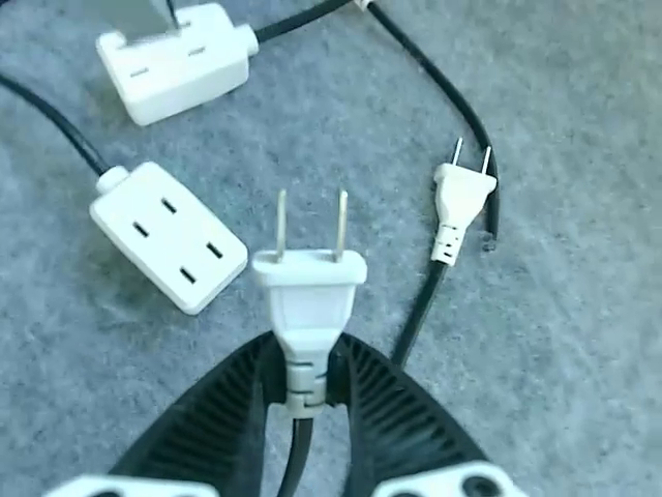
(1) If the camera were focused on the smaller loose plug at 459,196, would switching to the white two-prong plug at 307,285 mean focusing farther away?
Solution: no
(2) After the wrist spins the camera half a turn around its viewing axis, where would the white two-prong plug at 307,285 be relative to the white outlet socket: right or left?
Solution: left
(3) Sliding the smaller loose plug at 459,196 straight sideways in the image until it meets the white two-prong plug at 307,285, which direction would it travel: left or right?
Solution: left
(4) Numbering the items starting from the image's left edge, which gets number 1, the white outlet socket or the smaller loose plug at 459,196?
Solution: the white outlet socket
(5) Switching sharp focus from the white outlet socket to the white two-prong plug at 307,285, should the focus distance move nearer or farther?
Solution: nearer
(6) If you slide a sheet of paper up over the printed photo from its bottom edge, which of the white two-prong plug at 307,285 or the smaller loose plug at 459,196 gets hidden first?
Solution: the white two-prong plug
